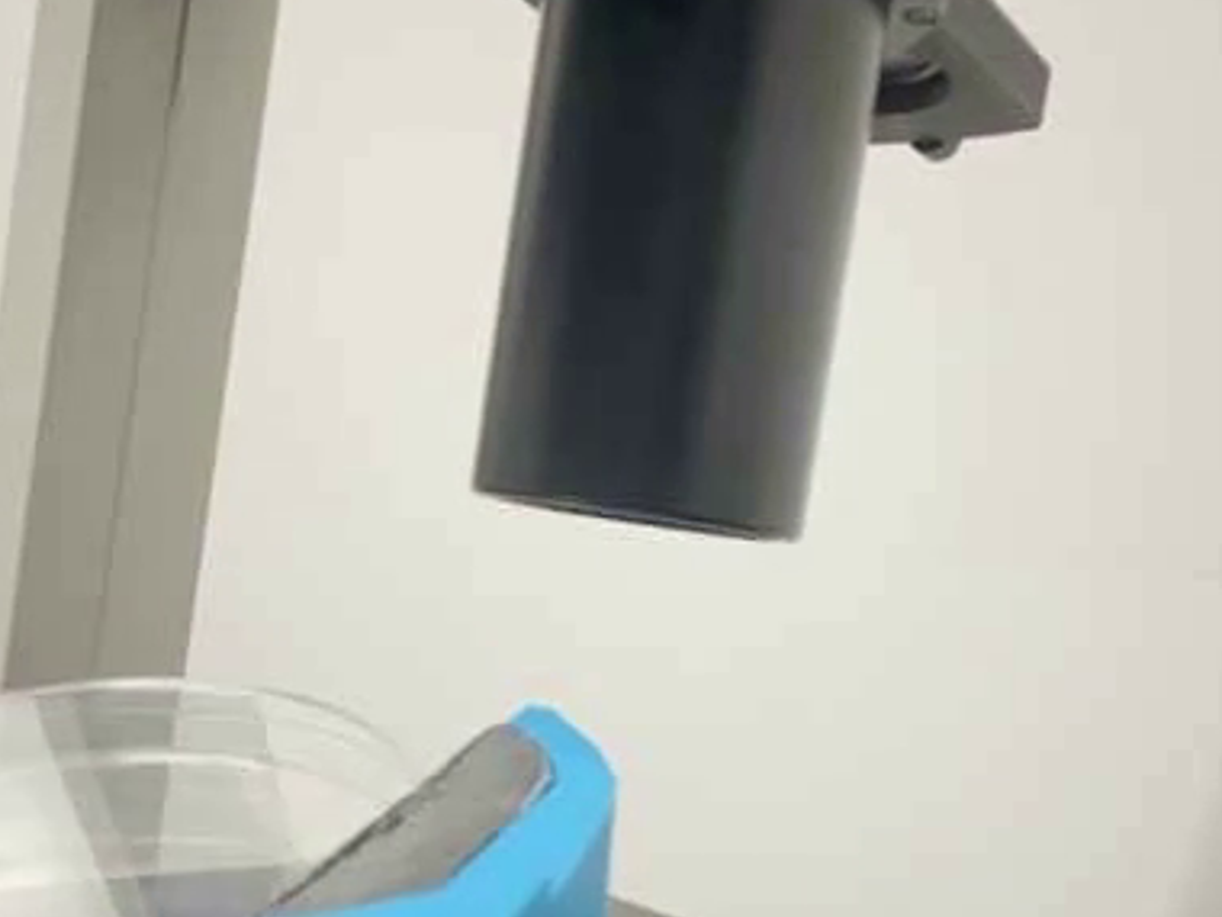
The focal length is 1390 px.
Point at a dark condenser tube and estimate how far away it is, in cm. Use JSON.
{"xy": [712, 24], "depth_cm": 16.1}
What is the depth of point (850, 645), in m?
0.401
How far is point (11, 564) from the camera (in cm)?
28.1
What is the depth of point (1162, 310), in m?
0.349
